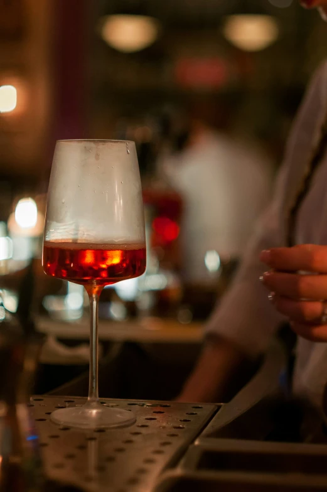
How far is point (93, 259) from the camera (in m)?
1.106
